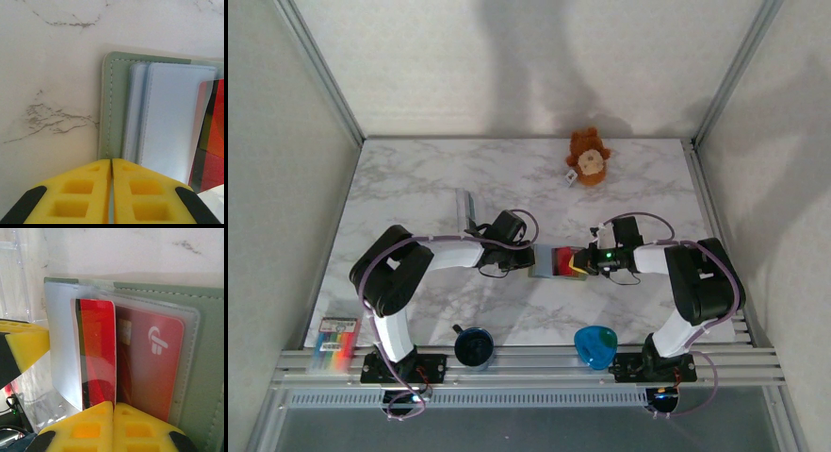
**Move the end effector until it points at the grey-green card holder at (114, 93) — how far in each direction, sideways and vertical (cm)?**
right: 0.1, then up: 3.8

**tcp to the grey-green card holder at (114, 93) along the approach axis, how far
In cm, please. Number only.**
0.9

